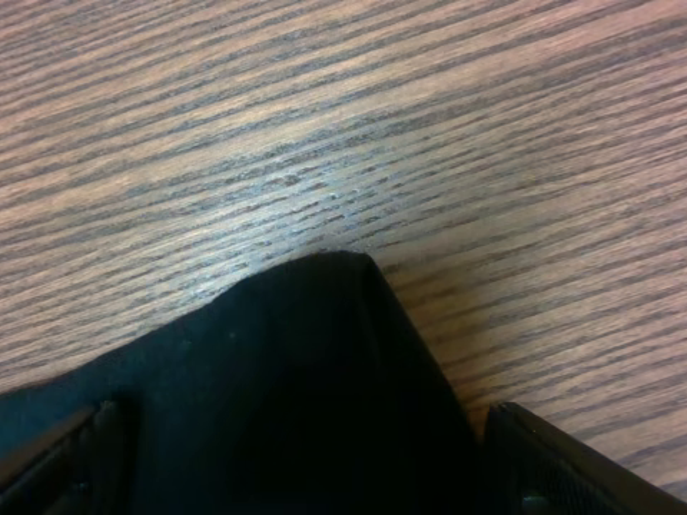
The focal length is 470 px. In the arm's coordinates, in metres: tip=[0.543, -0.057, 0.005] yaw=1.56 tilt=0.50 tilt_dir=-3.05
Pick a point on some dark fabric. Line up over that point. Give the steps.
Dark fabric: at (301, 419)
Spot straight below the gripper: (303, 415)
Gap right in the picture ≈ 0.000 m
Gap up in the picture ≈ -0.001 m
Picture right, in the arm's axes = (cos(yaw), sin(yaw)) = (cos(1.56), sin(1.56)) = (0.011, 1.000)
Picture up, in the arm's axes = (-sin(yaw), cos(yaw)) = (-1.000, 0.011)
Move = gap right * picture right + gap up * picture up = 0.000 * (0.011, 1.000) + (-0.001) * (-1.000, 0.011) = (0.001, 0.000) m
New position = tip + move = (0.543, -0.057) + (0.001, 0.000) = (0.544, -0.057) m
Distance to move = sqrt(0.001^2 + 0.000^2) = 0.001 m
Lined up before moving (within 0.02 m)? 0.001 < 0.02, so yes
